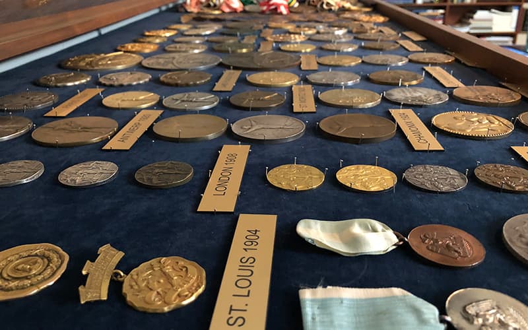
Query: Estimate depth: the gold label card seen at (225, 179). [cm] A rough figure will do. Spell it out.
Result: thirty-nine centimetres
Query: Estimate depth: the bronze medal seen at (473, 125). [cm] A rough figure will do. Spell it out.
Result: forty-five centimetres
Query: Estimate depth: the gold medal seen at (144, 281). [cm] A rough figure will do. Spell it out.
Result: thirty-one centimetres
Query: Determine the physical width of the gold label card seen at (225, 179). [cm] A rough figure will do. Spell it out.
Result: two centimetres
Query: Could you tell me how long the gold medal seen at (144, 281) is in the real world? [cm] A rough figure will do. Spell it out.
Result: six centimetres
